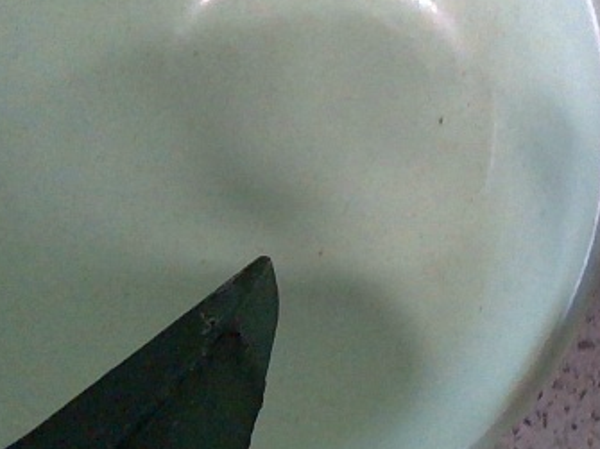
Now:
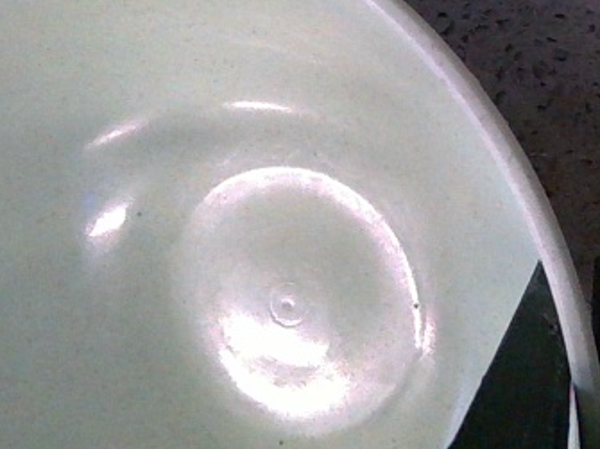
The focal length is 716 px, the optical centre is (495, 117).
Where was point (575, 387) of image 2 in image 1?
on the gripper
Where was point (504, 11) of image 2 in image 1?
out of view
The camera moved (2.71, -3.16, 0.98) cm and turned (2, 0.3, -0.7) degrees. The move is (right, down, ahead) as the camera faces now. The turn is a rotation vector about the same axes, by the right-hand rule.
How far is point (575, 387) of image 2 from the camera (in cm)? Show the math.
Match in image 1: it moves with the camera, so can't triangulate
Depth ≈ 7.8 cm
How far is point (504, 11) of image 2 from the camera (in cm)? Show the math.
Match in image 1: out of view, so can't triangulate
Depth ≈ 14.7 cm
